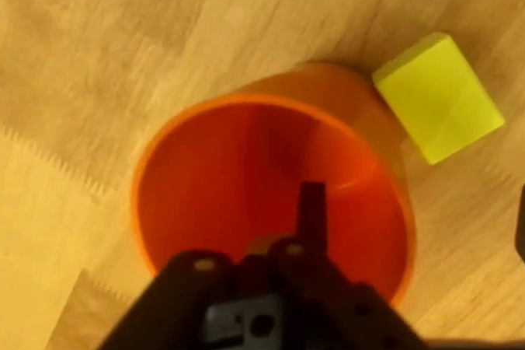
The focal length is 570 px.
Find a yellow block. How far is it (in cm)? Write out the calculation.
Location: (440, 98)
Endpoints: (400, 121), (475, 74)
Apparent span = sqrt((475 - 400)**2 + (121 - 74)**2) = 89 px
True span ~ 2.8 cm
Depth = focal length * true span / apparent span = 570 * 2.8 / 89 = 17.9 cm
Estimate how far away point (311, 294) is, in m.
0.101
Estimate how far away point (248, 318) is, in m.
0.115
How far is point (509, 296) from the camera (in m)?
0.239
